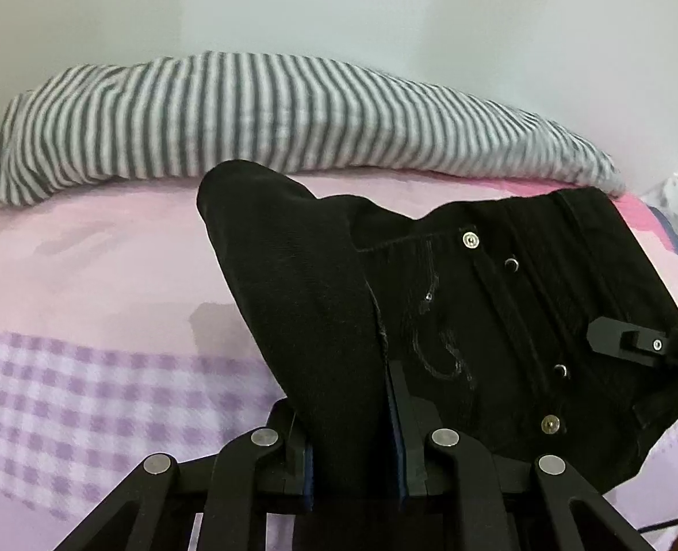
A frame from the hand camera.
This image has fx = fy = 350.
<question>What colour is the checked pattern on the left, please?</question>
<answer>It is light purple and white.</answer>
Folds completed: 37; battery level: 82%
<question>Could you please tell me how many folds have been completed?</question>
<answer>37 folds</answer>
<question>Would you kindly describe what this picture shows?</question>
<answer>A black garment is held up by gripper jaws over a bed with a pink and checked cover, with a striped bolster lying behind it.</answer>
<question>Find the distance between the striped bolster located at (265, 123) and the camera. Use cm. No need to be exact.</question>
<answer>29</answer>
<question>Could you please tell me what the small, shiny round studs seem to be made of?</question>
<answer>They seem to be made of metal.</answer>
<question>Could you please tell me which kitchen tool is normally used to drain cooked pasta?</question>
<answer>A colander</answer>
